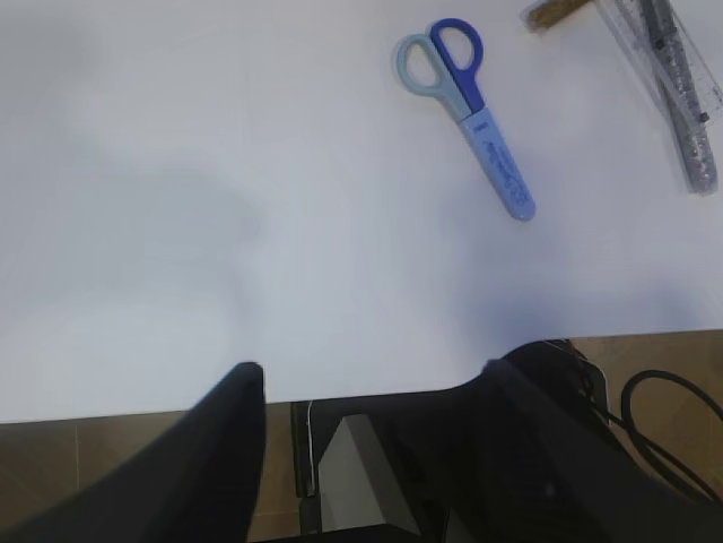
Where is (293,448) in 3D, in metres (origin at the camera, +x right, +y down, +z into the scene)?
(-0.130, 0.367, 1.048)

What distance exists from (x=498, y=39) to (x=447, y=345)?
180mm

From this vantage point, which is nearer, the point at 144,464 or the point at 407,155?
the point at 144,464

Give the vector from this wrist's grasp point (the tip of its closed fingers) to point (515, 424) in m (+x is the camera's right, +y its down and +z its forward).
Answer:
(0.024, -0.003, -0.026)

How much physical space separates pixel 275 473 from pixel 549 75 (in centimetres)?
94.6

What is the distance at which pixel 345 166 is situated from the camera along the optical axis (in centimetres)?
31.2

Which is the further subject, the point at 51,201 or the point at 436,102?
the point at 436,102

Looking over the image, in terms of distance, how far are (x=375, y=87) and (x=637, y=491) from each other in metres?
0.274

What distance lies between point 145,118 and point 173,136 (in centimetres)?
1.7

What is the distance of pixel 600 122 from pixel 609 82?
25mm

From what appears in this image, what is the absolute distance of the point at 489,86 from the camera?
0.325 metres

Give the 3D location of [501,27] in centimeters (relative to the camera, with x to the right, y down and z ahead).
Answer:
(8.1, -13.1, 32.6)

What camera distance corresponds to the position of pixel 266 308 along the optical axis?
305mm

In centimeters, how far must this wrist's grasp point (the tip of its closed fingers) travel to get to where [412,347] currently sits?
20.0

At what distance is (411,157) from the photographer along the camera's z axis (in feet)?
1.042

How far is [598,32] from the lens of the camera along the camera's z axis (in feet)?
1.100

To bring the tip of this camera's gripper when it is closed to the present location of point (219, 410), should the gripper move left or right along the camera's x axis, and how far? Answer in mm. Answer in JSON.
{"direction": "left", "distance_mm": 26}

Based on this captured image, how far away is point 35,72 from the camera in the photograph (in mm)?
288

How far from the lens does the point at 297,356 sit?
0.307 meters

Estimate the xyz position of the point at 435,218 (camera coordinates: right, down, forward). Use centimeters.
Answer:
(4.2, -2.0, 32.0)

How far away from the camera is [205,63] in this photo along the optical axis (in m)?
0.301

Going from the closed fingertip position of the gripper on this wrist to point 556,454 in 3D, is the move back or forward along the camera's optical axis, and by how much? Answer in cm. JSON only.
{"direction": "back", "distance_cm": 3.8}

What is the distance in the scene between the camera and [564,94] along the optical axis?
332 millimetres

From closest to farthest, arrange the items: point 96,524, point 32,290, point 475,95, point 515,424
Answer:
point 96,524 → point 515,424 → point 32,290 → point 475,95

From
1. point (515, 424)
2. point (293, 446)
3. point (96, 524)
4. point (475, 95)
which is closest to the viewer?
point (96, 524)

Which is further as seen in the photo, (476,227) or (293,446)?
(293,446)

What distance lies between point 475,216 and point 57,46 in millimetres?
241
